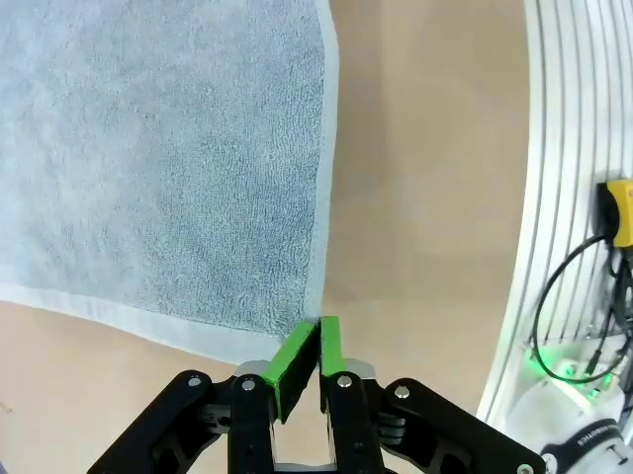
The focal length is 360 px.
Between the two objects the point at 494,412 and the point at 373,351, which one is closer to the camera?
the point at 373,351

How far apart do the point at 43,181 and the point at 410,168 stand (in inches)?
10.27

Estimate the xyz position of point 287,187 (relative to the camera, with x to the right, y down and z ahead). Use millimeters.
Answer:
(-16, -31, 199)

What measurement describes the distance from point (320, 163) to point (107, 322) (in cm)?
19.2

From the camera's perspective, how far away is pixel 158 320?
22.3 centimetres

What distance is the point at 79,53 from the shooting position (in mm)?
187

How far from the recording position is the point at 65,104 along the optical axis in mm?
196

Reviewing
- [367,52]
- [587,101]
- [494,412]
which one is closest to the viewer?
[367,52]

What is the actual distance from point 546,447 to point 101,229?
20.58 inches

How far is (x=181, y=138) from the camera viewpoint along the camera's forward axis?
0.202 meters

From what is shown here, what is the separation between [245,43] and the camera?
0.188 meters

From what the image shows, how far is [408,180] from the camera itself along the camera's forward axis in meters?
0.217

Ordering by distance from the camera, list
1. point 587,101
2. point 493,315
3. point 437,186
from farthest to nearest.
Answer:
point 587,101 → point 493,315 → point 437,186

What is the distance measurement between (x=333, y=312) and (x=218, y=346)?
7.9cm

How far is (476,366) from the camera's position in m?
0.251

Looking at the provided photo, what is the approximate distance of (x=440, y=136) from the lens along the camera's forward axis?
0.211 m

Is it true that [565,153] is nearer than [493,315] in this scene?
No

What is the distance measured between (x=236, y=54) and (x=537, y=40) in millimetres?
348

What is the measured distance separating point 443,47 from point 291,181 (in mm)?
132

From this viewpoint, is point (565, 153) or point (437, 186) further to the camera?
point (565, 153)

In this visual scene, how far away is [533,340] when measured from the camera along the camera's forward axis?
392 millimetres

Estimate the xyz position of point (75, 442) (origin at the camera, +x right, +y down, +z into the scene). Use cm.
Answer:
(-24.9, 20.8, 27.2)

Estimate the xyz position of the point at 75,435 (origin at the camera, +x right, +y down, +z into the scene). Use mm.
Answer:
(-244, 196, 269)
